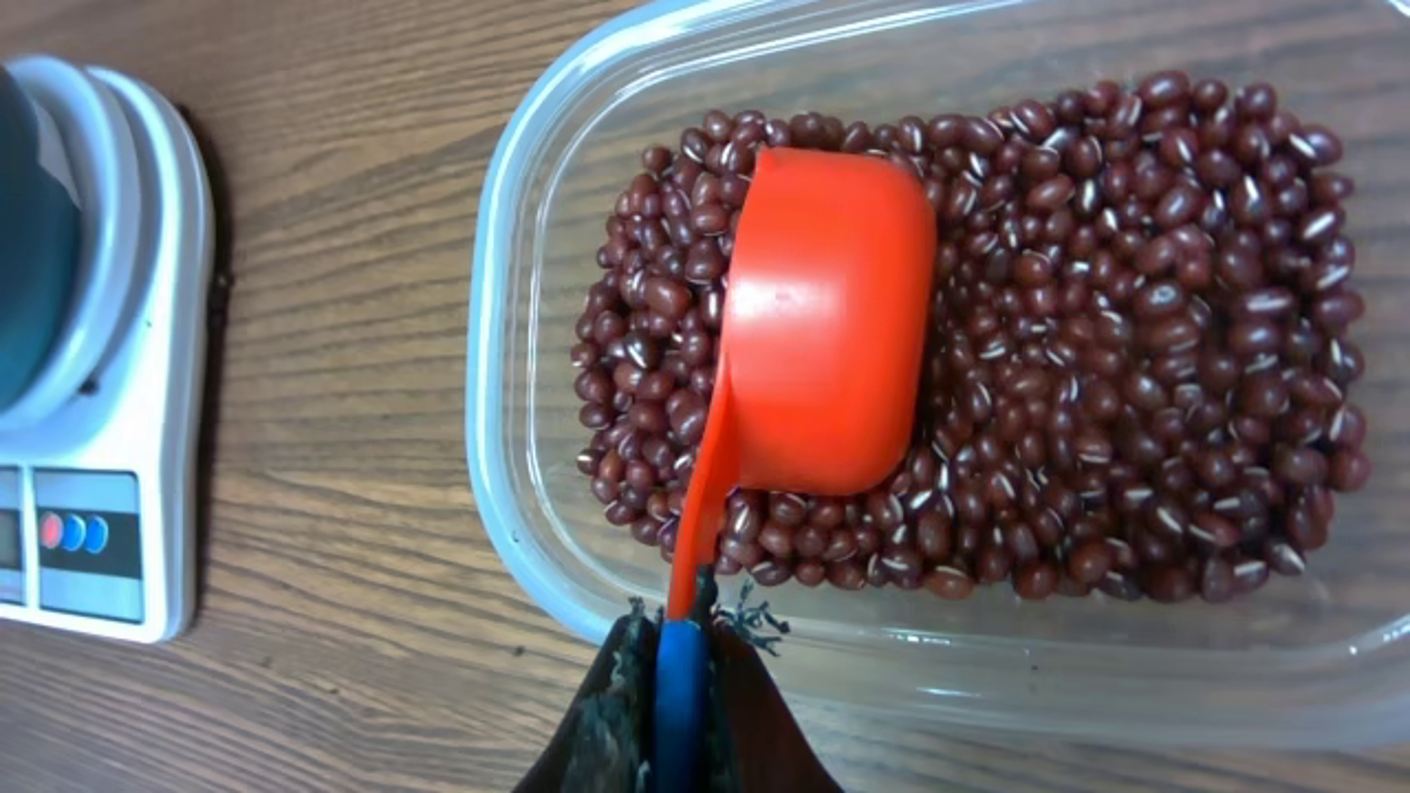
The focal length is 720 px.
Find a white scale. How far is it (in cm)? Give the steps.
Location: (100, 428)
Edges: (101, 634), (111, 73)
Size in pixels = √((111 − 101)² + (634 − 73)²) = 561 px
Physical size ≈ 21.2 cm
Depth = focal length × physical size ÷ size in pixels = 720 × 21.2 ÷ 561 = 27.2 cm
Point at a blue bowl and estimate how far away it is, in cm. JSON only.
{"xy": [31, 267], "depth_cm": 22.5}
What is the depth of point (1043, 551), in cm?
12.4
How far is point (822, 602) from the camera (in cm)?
17.8
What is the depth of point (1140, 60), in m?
0.162
